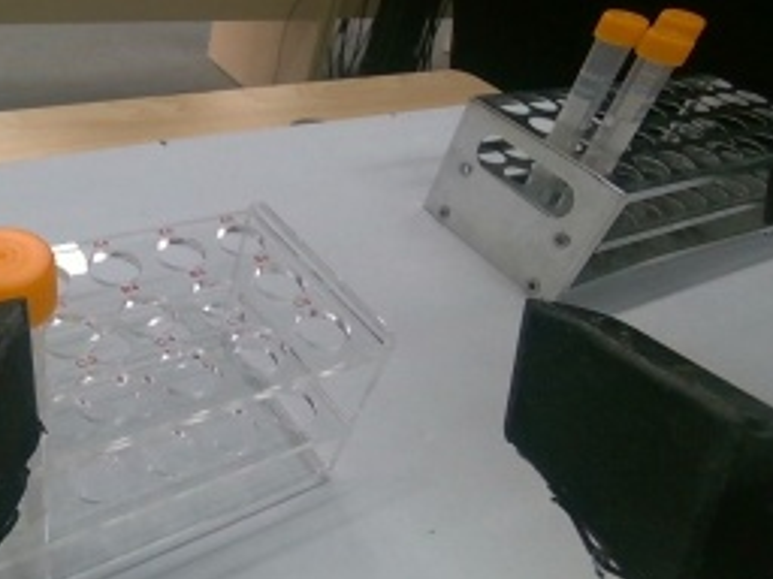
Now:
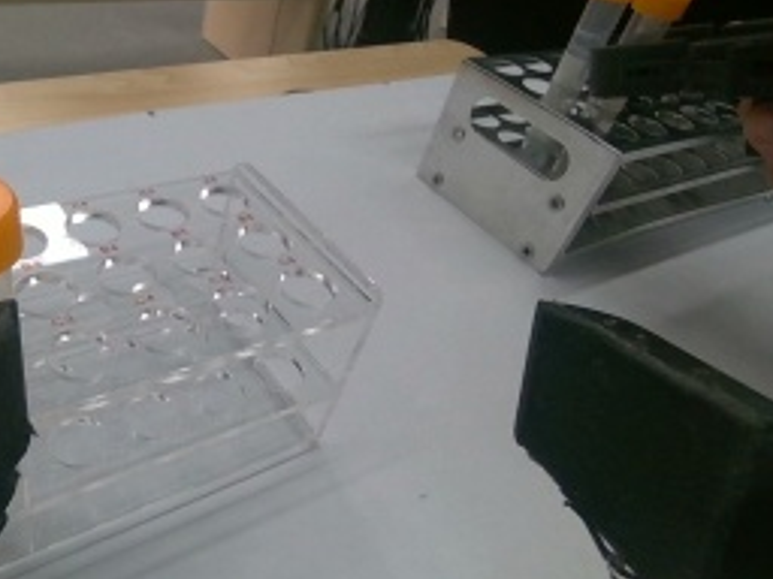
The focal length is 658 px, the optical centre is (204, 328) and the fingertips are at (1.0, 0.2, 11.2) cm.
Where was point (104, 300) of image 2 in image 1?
[126, 340]
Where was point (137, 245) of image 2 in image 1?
[156, 285]
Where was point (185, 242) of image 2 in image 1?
[203, 282]
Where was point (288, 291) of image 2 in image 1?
[303, 332]
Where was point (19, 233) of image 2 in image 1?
[55, 288]
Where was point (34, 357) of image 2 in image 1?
[55, 393]
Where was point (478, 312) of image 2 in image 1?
[485, 346]
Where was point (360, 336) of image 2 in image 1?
[373, 376]
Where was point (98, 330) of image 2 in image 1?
[120, 370]
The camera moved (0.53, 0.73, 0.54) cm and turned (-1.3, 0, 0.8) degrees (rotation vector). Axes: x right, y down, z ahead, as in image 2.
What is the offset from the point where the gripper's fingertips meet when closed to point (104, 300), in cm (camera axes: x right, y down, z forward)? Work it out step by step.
In image 1: (126, 340)
Lens distortion: small
Corrected for the turn = (126, 340) rotated by (1.3, 0, -0.8) degrees = (126, 326)
Parallax in y = 326 − 300 = 26 px
Pixels from centre = 326 − 328 = -2 px
Depth = (focal length × move down − pixels from centre × move ahead) / parallax = (658 × 0.73 − (-2) × 0.54) / 26 = (480.34 − (-1.08)) / 26 = 481.42 / 26 = 18.5 cm
Right of the camera = (x − centre x) × depth / focal length = (104 − 204) × 18.5 / 658 = -2.8 cm
Down from the camera = (y − centre y) × depth / focal length = (300 − 328) × 18.5 / 658 = -0.8 cm
Offset = (right, down, depth) − fingertips = (-2.8, -0.8, 18.5) − (1.0, 0.2, 11.2) = (-3.8, -1.0, 7.3) cm
Is that point where the fingertips would close? no
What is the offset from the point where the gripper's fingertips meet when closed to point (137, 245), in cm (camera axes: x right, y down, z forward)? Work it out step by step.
In image 1: (156, 285)
Lens distortion: small
Corrected for the turn = (156, 285) rotated by (1.3, 0, -0.8) degrees = (155, 271)
Parallax in y = 271 − 245 = 26 px
Pixels from centre = 271 − 328 = -57 px
Depth = (focal length × move down − pixels from centre × move ahead) / parallax = (658 × 0.73 − (-57) × 0.54) / 26 = (480.34 − (-30.78)) / 26 = 511.12 / 26 = 19.7 cm
Right of the camera = (x − centre x) × depth / focal length = (137 − 204) × 19.7 / 658 = -2.0 cm
Down from the camera = (y − centre y) × depth / focal length = (245 − 328) × 19.7 / 658 = -2.5 cm
Offset = (right, down, depth) − fingertips = (-2.0, -2.5, 19.7) − (1.0, 0.2, 11.2) = (-3.0, -2.7, 8.5) cm
Is that point where the fingertips would close? no
